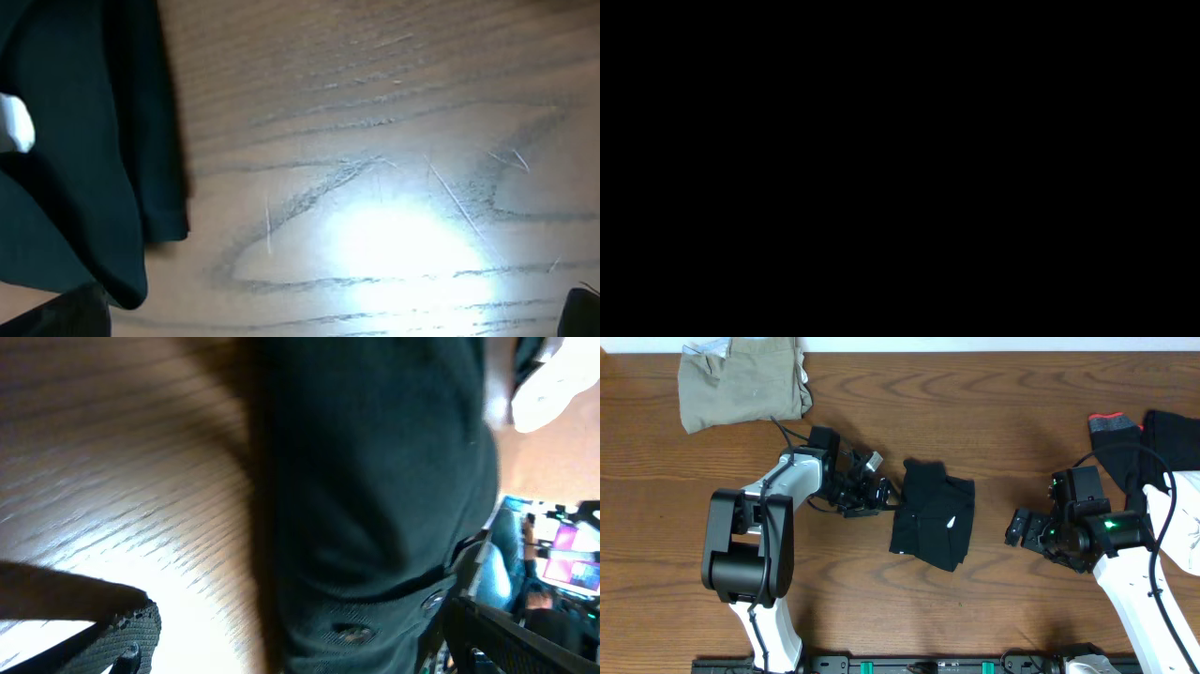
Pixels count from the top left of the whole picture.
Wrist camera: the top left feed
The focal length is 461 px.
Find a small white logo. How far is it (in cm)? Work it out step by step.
Location: (9, 122)
Opposite edges: (9, 95), (9, 156)
Apparent span = 156 - 95 = 61 px
Actual span ≈ 2.7 cm
Distance = focal length × actual span / apparent span = 461 × 2.7 / 61 = 20.4 cm
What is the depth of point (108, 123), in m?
0.203
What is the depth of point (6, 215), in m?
0.209
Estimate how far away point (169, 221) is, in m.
0.237
